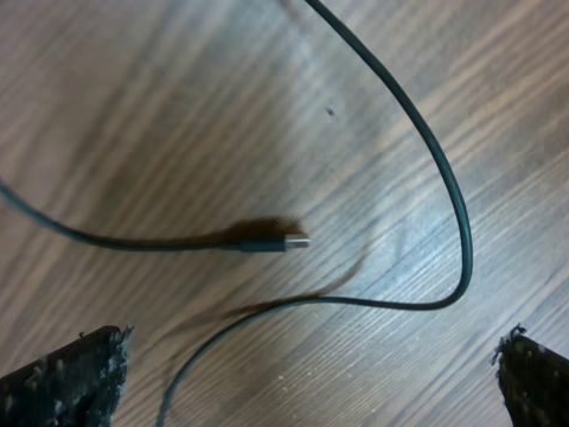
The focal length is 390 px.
How far back from the lens is the spot at column 503, row 333?
(1) 30.9 in
(2) 10.6 in
(3) 18.1 in
(4) 6.2 in
2

What distance separates the spot at column 276, row 146 from the camera?
(1) 17.5 in
(2) 8.2 in
2

How much deeper does the spot at column 352, row 352 sit in the image than the spot at column 222, row 31?
(1) 3.0 in
(2) 5.1 in
1

